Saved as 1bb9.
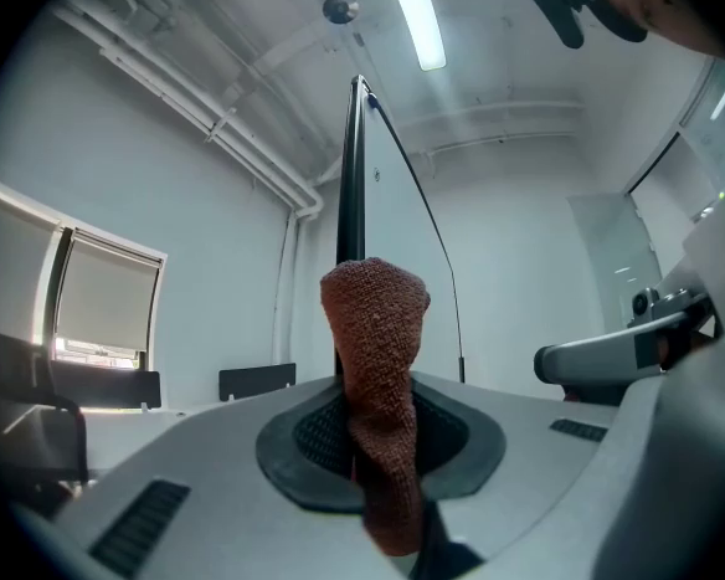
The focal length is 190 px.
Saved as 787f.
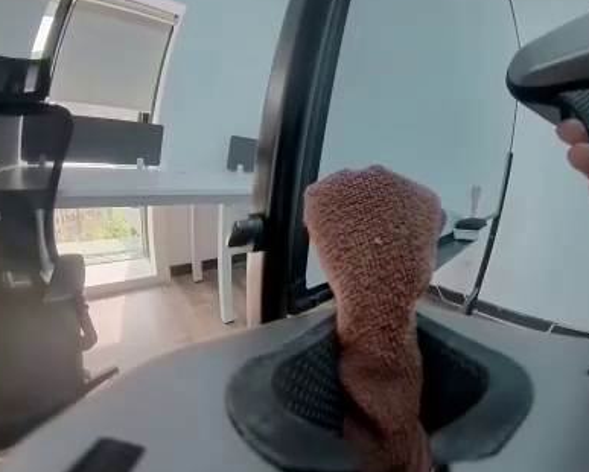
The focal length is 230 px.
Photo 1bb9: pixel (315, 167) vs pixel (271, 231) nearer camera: pixel (271, 231)
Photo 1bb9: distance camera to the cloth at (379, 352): 80 mm
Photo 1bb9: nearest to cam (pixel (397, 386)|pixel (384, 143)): pixel (397, 386)
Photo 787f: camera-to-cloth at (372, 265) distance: 76 mm
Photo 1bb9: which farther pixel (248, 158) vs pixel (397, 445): pixel (248, 158)
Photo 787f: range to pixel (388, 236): 76 mm
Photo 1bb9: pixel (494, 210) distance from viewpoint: 1527 mm
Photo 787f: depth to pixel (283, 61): 124 mm
